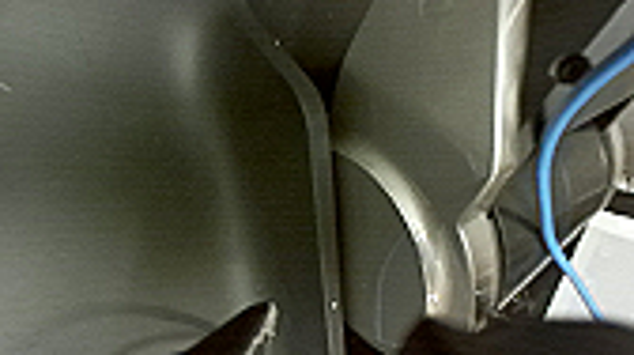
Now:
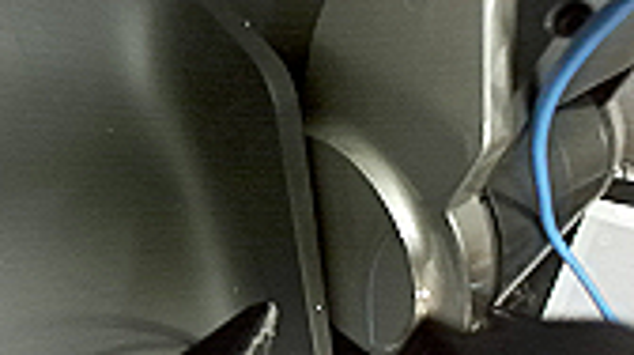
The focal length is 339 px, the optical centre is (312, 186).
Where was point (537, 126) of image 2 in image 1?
[539, 155]
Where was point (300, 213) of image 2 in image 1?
[323, 219]
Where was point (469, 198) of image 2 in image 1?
[478, 214]
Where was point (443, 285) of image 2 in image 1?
[452, 291]
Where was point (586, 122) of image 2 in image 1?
[588, 145]
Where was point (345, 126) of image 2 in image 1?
[368, 144]
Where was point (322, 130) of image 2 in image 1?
[346, 145]
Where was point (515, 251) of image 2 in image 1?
[517, 261]
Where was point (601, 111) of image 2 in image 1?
[602, 135]
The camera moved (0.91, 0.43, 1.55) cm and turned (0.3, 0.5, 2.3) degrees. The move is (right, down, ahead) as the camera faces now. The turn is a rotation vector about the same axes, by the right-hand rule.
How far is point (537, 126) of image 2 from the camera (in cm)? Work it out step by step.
Match in image 1: (539, 155)
Lens distortion: small
With the camera's turn undone = (539, 155) rotated by (-0.3, -0.5, -2.3) degrees = (533, 148)
Parallax in y = 148 − 126 = 22 px
Pixels from centre = 148 − 186 = -38 px
Depth = (focal length × move down − pixels from centre × move ahead) ÷ parallax = (339 × 0.43 − (-38) × 1.55) ÷ 22 = (145.77 − (-58.9)) ÷ 22 = 204.67 ÷ 22 = 9.3 cm
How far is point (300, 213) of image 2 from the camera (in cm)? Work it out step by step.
Match in image 1: (323, 219)
Lens distortion: small
With the camera's turn undone = (323, 219) rotated by (-0.3, -0.5, -2.3) degrees = (321, 220)
Parallax in x = 321 − 300 = 21 px
Pixels from centre = 321 − 312 = 9 px
Depth = (focal length × move right − pixels from centre × move ahead) ÷ parallax = (339 × 0.91 − 9 × 1.55) ÷ 21 = (308.49 − 13.95) ÷ 21 = 294.54 ÷ 21 = 14.0 cm
